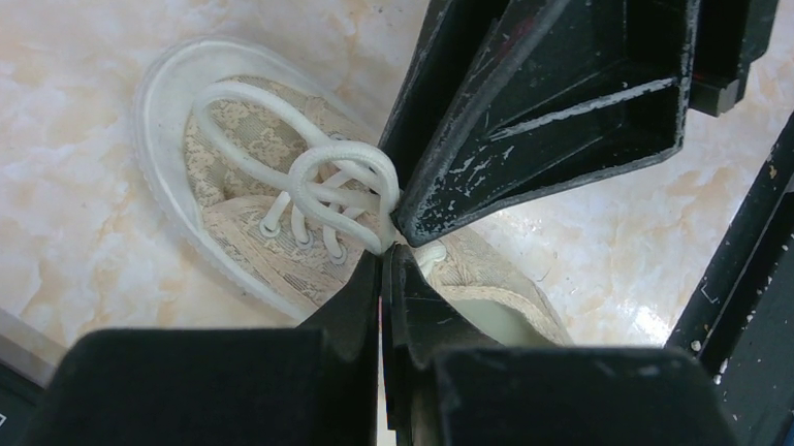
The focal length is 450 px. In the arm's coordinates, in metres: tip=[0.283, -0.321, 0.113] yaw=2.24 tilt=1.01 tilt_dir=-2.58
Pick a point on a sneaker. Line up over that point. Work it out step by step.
Sneaker: at (252, 123)
Spot straight below the gripper: (359, 256)
Gap right in the image ≈ -0.054 m
Gap up in the image ≈ 0.058 m
Image right, in the arm's axes = (cos(yaw), sin(yaw)) = (cos(2.24), sin(2.24)) = (-0.620, 0.784)
Image up, in the arm's axes = (-sin(yaw), cos(yaw)) = (-0.784, -0.620)
Move = gap right × image right + gap up × image up = -0.054 × (-0.620, 0.784) + 0.058 × (-0.784, -0.620) = (-0.012, -0.078) m
Target = tip + move = (0.283, -0.321) + (-0.012, -0.078) = (0.271, -0.399) m
Length of the move = √((-0.012)² + (-0.078)²) = 0.079 m
Lined up already (within 0.02 m)? 0.079 ≥ 0.02, so no
